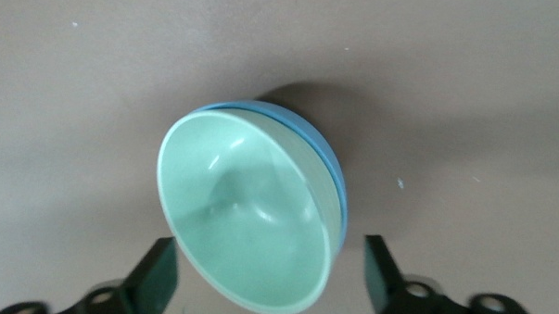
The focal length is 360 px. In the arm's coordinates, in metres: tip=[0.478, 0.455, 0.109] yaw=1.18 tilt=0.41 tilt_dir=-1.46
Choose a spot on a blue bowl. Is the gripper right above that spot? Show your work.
Blue bowl: at (332, 169)
Spot straight below the gripper: (331, 153)
Offset right in the image ≈ 0.012 m
Offset up in the image ≈ 0.010 m (as if seen from straight overhead; perspective puts the point's pixel below the landing spot)
Image right, in the arm's axes = (cos(yaw), sin(yaw)) = (cos(1.18), sin(1.18)) = (0.381, 0.925)
Image up, in the arm's axes = (-sin(yaw), cos(yaw)) = (-0.925, 0.381)
Move = offset right · image right + offset up · image up = 0.012 · (0.381, 0.925) + 0.010 · (-0.925, 0.381) = (-0.005, 0.015) m
Target = tip + move = (0.478, 0.455) + (-0.005, 0.015) = (0.473, 0.470) m
Length of the move = √((-0.005)² + 0.015²) = 0.016 m
Lined up (within 0.02 m)? 0.016 < 0.02, so yes
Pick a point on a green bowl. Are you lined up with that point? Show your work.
Green bowl: at (247, 210)
Spot straight below the gripper: (331, 153)
Offset right in the image ≈ -0.063 m
Offset up in the image ≈ -0.050 m
Image right, in the arm's axes = (cos(yaw), sin(yaw)) = (cos(1.18), sin(1.18)) = (0.381, 0.925)
Image up, in the arm's axes = (-sin(yaw), cos(yaw)) = (-0.925, 0.381)
Move = offset right · image right + offset up · image up = -0.063 · (0.381, 0.925) + (-0.050) · (-0.925, 0.381) = (0.022, -0.077) m
Target = tip + move = (0.478, 0.455) + (0.022, -0.077) = (0.500, 0.378) m
Length of the move = √(0.022² + (-0.077)²) = 0.080 m
Lined up (within 0.02 m)? 0.080 ≥ 0.02, so no
